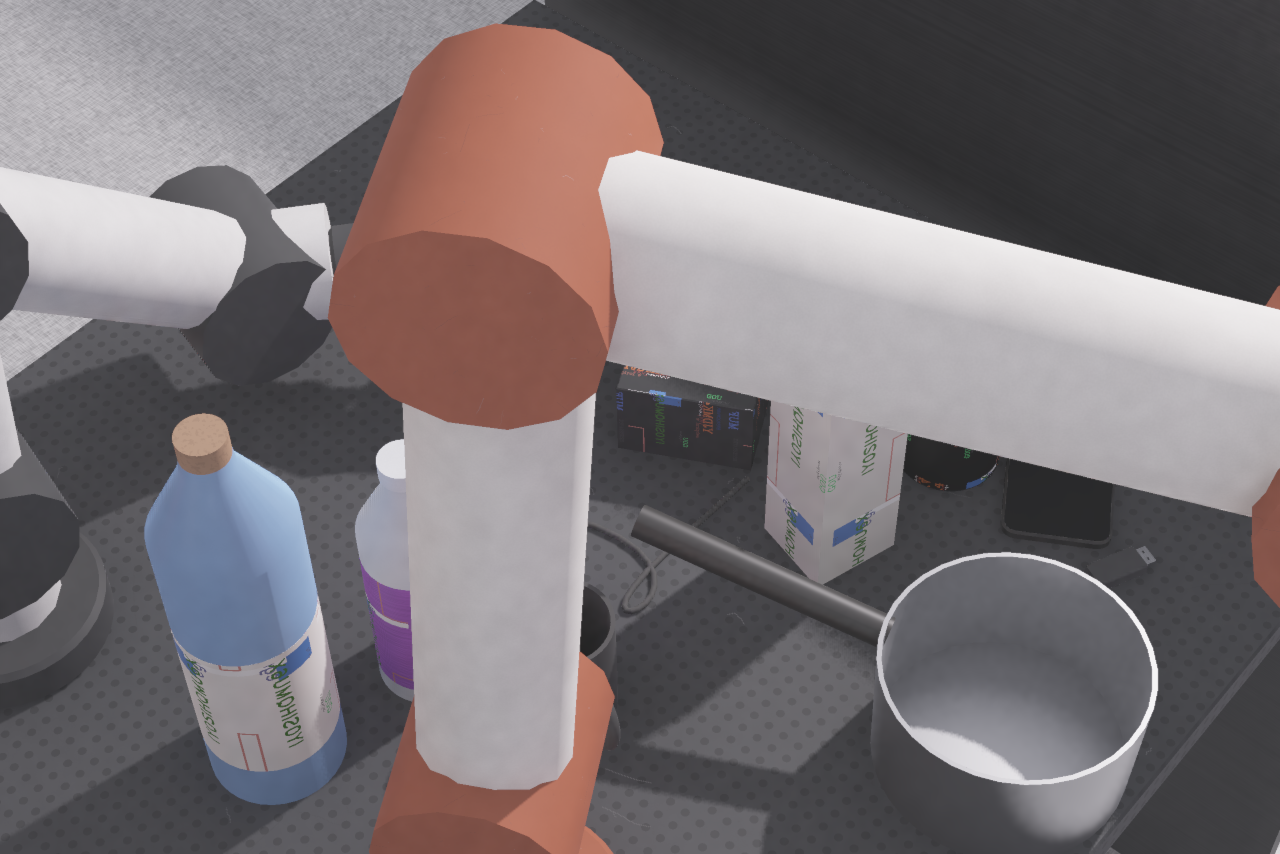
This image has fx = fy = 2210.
- Tell me how far into the scene the bottle seen at [246, 618] sits, measured from the camera.
- 4.1 feet
- Along the viewing direction, how far away is the pot seen at [980, 689]?
- 4.7 feet
- Depth reading at the point at [475, 20]?
- 9.8 feet
- The point at [227, 571]: less than 2 feet from camera? Write 1 for yes and 0 for no.
- 0
- Which one's further back, the point at [895, 520] or the point at [355, 113]?
- the point at [355, 113]
